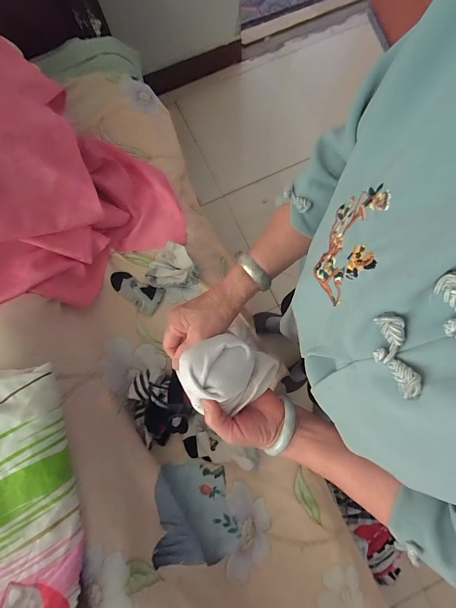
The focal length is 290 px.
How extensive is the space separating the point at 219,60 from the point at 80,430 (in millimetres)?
1700

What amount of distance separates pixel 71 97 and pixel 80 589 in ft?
3.543

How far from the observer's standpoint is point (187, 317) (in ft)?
1.168

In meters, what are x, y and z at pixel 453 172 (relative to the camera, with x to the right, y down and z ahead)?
(0.116, -0.068, 0.151)

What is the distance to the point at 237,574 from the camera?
625 millimetres

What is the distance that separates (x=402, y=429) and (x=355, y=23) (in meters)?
2.047

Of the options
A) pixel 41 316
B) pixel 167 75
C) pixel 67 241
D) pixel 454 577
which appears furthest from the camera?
pixel 167 75

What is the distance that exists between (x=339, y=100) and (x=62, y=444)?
1963 millimetres

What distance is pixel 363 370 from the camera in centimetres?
21.0

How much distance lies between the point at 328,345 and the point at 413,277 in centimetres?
9.6

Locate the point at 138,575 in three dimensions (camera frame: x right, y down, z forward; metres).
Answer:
(-0.139, 0.424, 0.456)

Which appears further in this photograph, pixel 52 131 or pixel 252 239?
pixel 252 239

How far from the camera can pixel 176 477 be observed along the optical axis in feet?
2.213

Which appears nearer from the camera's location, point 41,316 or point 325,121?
point 41,316

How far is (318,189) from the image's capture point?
323 millimetres

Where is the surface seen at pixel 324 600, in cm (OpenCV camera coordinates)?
(20.1, 61.5, 60.5)

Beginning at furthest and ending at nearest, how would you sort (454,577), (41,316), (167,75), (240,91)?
(240,91) → (167,75) → (41,316) → (454,577)

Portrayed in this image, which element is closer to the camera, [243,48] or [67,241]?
[67,241]

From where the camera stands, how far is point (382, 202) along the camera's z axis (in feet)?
0.630

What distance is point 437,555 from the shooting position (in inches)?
10.22

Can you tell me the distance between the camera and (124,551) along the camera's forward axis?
471 mm

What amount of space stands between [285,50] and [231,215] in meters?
0.920

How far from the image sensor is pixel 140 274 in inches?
29.82
